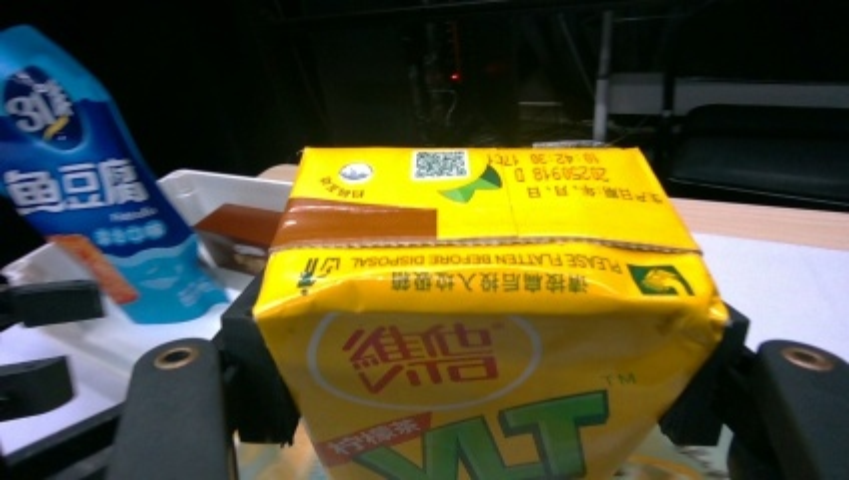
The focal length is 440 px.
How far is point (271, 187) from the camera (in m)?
0.439
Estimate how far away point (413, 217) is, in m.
0.072
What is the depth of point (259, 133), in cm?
157.9
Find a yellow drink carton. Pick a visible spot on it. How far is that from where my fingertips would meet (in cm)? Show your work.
Where the fingertips would meet: at (458, 265), depth ≈ 11.2 cm
Yellow drink carton: at (491, 331), depth ≈ 6.3 cm
Ahead = object depth - fingertip depth = 6.3 - 11.2 = -4.9 cm
Right of the fingertips ≈ 0.1 cm
Down from the fingertips ≈ 0.7 cm
Straight-line distance = √(ahead² + right² + down²) = √((-4.9)² + 0.1² + 0.7²) = 5.0 cm
